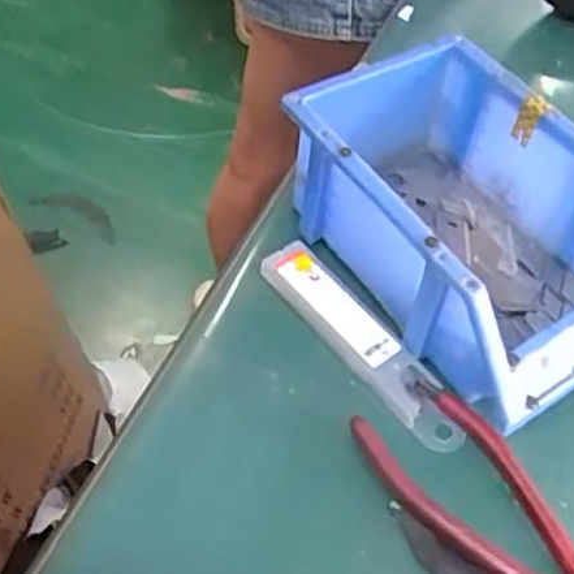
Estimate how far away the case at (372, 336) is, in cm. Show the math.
Edges: (274, 252), (461, 444)
Real size ≈ 12.8 cm
Size in the image = √((461 - 274)² + (444 - 252)²) = 268 px
Focal length ≈ 820 px
Distance from the camera = focal length · real size / size in the image = 820 · 12.8 / 268 = 39.2 cm
